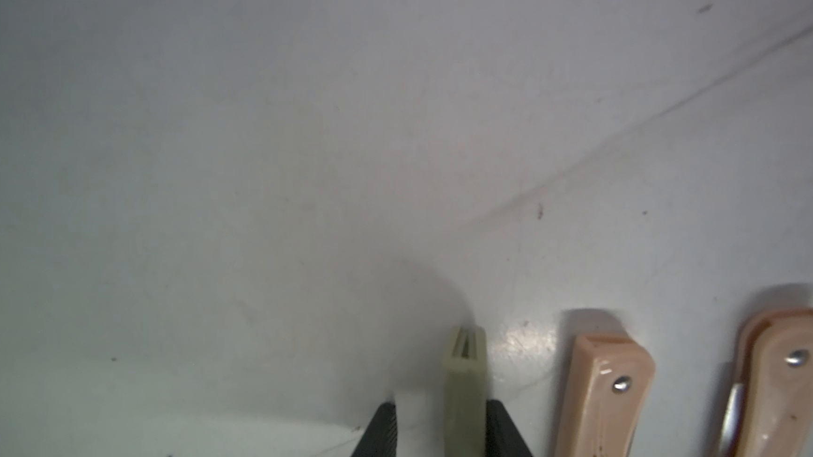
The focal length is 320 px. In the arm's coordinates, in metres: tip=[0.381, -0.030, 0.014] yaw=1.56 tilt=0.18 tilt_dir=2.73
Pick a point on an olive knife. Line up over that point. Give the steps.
Olive knife: pixel (465, 421)
Spot straight below the gripper: (428, 415)
Offset right in the image ≈ 0.008 m
Offset up in the image ≈ 0.016 m
Image right, in the arm's axes = (cos(yaw), sin(yaw)) = (cos(1.56), sin(1.56)) = (0.011, 1.000)
Image up, in the arm's axes = (-sin(yaw), cos(yaw)) = (-1.000, 0.011)
Move = offset right * image right + offset up * image up = 0.008 * (0.011, 1.000) + 0.016 * (-1.000, 0.011) = (-0.016, 0.008) m
Target = tip + move = (0.381, -0.030) + (-0.016, 0.008) = (0.365, -0.022) m
Length of the move = sqrt((-0.016)^2 + 0.008^2) = 0.018 m
Lined up before moving (within 0.02 m)? 0.018 < 0.02, so yes
